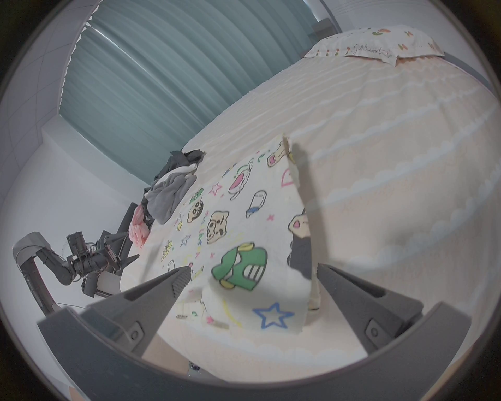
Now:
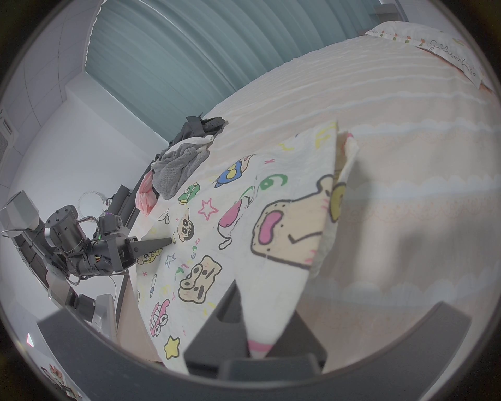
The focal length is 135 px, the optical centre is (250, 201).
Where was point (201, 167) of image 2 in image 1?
[192, 189]
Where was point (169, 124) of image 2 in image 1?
[144, 166]
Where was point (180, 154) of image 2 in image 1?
[170, 182]
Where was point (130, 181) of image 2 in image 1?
[110, 226]
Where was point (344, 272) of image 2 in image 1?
[300, 198]
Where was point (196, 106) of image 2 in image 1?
[167, 146]
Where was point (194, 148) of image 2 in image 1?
[182, 175]
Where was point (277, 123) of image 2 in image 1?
[246, 144]
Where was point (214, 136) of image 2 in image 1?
[197, 164]
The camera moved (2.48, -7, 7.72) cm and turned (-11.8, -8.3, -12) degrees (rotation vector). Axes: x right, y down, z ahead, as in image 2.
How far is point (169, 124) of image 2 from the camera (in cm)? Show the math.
Same point in image 1: (144, 166)
Lens distortion: too large to triangulate
Depth ≈ 176.3 cm
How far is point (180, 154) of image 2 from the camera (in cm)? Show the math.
Same point in image 1: (170, 182)
Lens distortion: too large to triangulate
Depth ≈ 40.2 cm
